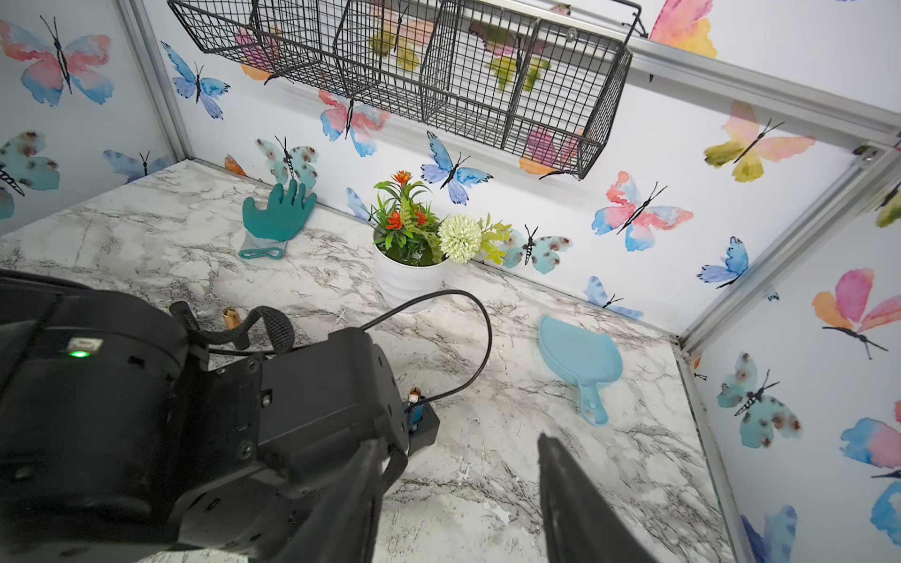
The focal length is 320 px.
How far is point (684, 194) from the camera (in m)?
0.517
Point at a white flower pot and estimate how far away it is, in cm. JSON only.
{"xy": [405, 282], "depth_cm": 46.5}
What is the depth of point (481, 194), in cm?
61.5
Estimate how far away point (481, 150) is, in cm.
56.8
